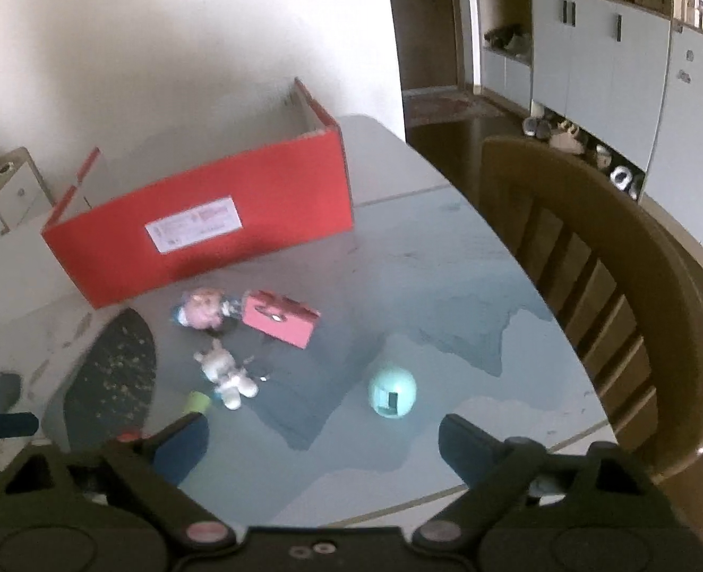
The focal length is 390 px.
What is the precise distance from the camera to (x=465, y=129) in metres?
2.291

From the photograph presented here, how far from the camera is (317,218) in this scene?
36.1 centimetres

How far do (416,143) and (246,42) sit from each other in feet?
4.455

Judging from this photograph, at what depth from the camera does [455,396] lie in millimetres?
245

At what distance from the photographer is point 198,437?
107 millimetres

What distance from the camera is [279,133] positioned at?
19.43 inches

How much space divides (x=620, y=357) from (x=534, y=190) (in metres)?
0.226

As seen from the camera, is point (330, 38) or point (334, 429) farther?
point (330, 38)

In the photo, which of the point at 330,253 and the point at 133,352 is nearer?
the point at 133,352

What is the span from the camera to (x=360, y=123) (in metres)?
0.582

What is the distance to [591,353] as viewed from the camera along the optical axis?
0.422m

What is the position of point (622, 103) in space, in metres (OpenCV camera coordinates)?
(1.355, -0.941, 1.477)

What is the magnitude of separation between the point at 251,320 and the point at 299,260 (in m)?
0.097

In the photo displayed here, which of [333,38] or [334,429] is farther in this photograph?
[333,38]

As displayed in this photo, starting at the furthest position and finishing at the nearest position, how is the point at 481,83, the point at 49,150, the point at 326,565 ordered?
the point at 481,83 → the point at 49,150 → the point at 326,565

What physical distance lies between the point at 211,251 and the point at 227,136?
21.1 cm

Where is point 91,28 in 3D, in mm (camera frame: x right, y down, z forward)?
(-763, -820, 818)

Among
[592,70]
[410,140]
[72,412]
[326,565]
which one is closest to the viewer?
[326,565]

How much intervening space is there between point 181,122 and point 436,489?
0.487 m

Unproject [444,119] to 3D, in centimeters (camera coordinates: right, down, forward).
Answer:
(62.4, -111.4, 242.7)

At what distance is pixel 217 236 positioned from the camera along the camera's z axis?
0.340 m

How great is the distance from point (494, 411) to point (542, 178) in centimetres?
32.2

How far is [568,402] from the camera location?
0.748ft
